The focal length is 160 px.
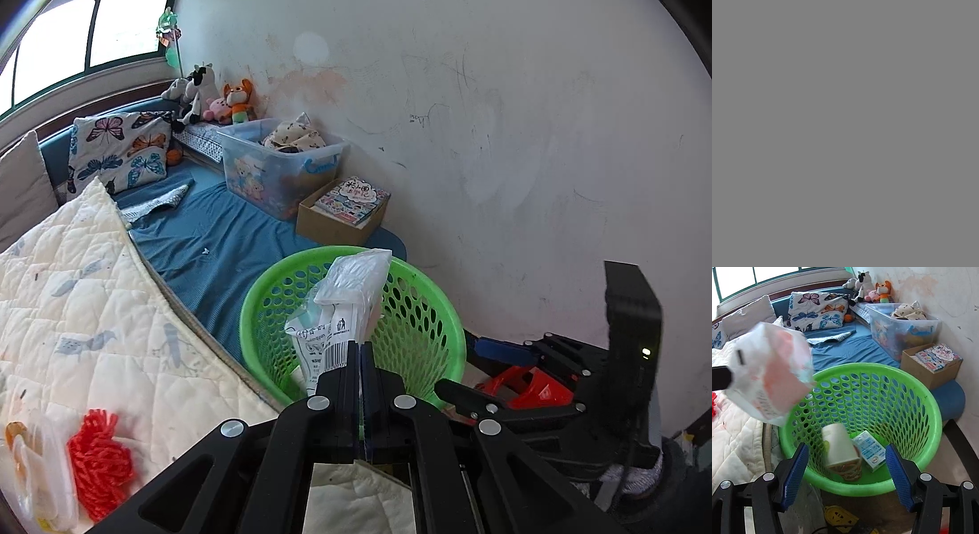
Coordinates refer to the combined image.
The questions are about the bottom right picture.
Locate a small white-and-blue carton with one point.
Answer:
[871, 452]

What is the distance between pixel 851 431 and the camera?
46.4cm

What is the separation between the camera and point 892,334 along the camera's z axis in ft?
2.453

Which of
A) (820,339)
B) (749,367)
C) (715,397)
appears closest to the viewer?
(749,367)

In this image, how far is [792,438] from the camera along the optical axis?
0.808ft

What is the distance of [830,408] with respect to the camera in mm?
370

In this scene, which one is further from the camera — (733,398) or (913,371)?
(913,371)

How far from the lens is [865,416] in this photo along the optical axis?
425mm

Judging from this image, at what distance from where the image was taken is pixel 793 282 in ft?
5.375

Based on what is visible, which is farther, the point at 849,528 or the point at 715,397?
the point at 849,528

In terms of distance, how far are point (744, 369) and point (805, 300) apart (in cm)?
152.4

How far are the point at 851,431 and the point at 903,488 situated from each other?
0.391 m

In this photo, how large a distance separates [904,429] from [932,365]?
1.508 ft

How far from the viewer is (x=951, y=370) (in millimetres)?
625

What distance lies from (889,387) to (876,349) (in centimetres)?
65.6

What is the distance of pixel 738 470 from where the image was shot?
0.149 m

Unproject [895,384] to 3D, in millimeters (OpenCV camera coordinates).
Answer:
(107, -35, 324)

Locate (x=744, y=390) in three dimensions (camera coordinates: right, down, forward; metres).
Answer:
(-0.087, -0.010, 0.115)

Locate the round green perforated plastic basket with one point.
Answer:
[928, 404]
